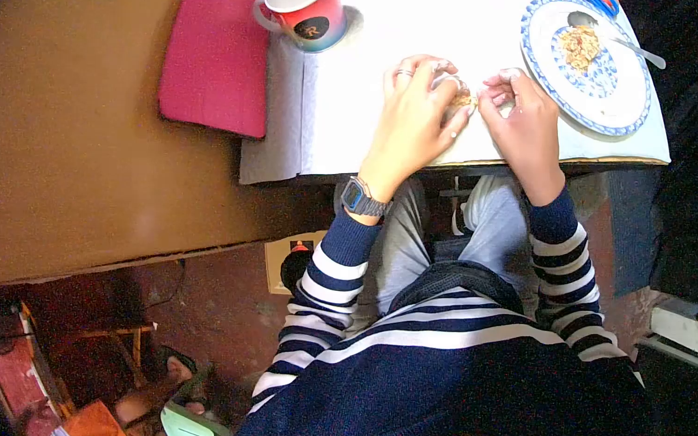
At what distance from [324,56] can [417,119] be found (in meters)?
0.172

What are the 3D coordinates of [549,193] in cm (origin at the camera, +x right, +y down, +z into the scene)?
(19.1, -2.1, 22.5)

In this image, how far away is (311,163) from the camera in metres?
0.326

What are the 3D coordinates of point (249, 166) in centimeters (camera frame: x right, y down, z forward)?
(-12.7, -6.4, 34.4)

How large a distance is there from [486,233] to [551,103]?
0.862 feet

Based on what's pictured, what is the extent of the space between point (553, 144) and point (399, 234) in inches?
10.40

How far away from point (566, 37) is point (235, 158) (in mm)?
470

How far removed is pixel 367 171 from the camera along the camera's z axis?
0.938ft

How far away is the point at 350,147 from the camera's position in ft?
1.053

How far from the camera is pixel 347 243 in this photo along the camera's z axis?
323mm

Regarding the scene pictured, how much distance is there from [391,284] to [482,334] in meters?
0.217

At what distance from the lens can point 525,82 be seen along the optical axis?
201mm

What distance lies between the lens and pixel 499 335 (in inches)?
8.95

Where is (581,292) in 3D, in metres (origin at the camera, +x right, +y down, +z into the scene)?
(0.285, 0.100, 0.261)

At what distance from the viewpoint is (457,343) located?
23.3 cm

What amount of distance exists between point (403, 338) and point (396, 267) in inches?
7.60

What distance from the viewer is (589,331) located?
220 mm

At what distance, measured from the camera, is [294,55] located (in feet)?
1.085
